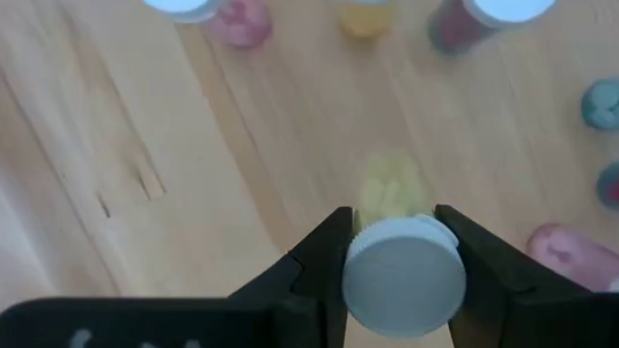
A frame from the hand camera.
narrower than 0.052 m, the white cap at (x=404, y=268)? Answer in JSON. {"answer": true}
